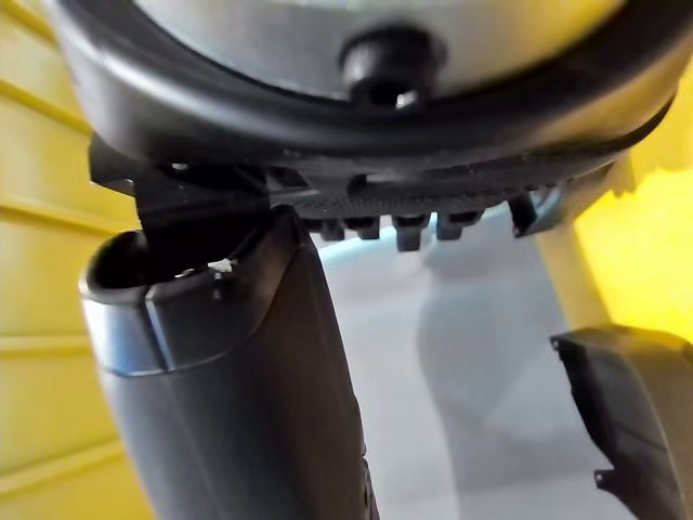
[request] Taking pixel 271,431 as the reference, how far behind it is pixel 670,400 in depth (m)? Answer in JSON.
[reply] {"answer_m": 0.051}
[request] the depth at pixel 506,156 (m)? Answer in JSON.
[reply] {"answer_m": 0.064}
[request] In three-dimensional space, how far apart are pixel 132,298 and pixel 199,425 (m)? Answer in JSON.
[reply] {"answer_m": 0.026}
